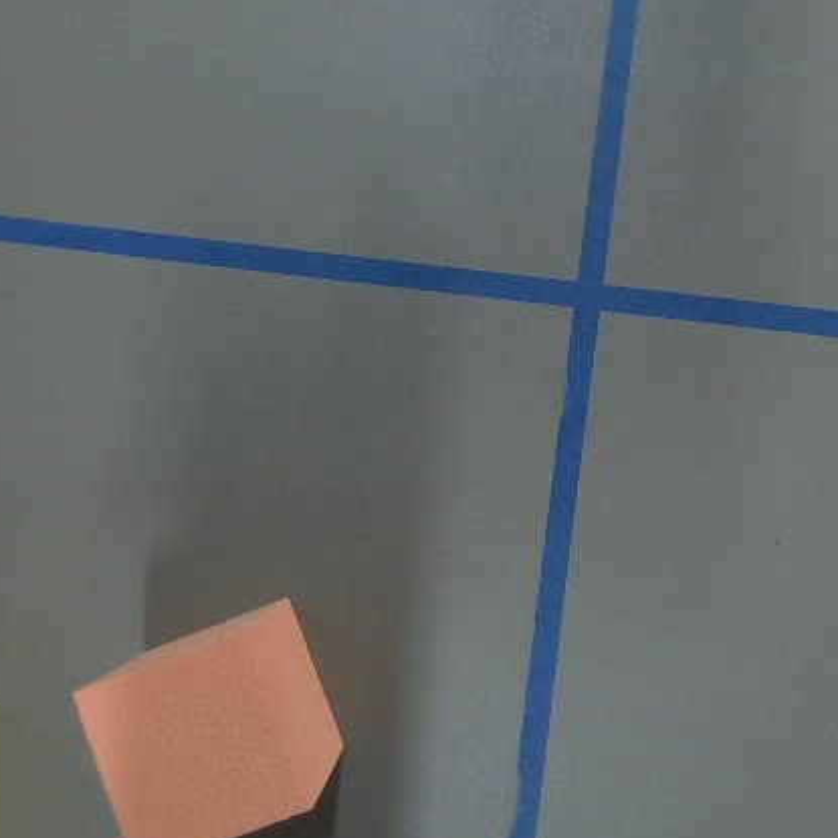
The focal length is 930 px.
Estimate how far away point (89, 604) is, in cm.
36.0
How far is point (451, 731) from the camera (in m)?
0.35
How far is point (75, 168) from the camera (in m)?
0.37
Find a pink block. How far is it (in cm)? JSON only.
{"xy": [213, 734], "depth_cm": 29.1}
